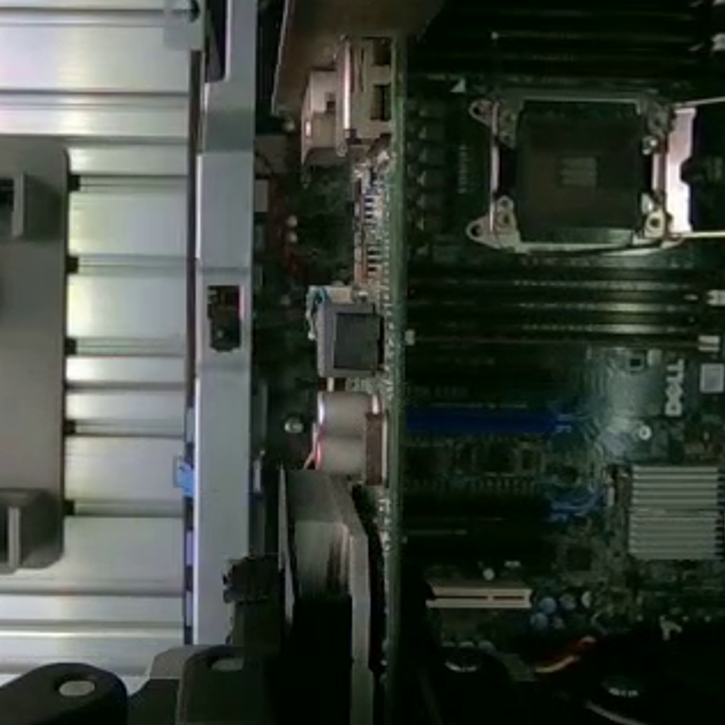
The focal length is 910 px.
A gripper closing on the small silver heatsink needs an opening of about 45 mm.
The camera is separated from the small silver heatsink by 423 mm.
